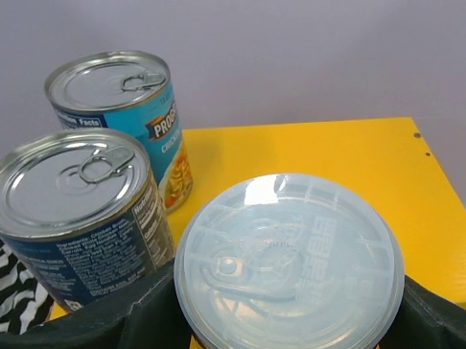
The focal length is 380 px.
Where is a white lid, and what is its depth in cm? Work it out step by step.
Location: (289, 264)
Endpoints: (174, 274), (403, 274)
Size in pixels = 403 − 174 = 229 px
Real size ≈ 6.3 cm
Distance = focal length × real size / size in pixels = 380 × 6.3 / 229 = 10.5 cm
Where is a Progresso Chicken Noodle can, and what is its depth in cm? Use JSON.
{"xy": [121, 89], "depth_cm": 26.2}
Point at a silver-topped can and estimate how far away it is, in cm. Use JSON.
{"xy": [69, 199], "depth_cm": 18.9}
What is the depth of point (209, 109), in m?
0.58
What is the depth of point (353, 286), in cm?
10.0
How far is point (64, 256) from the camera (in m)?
0.18
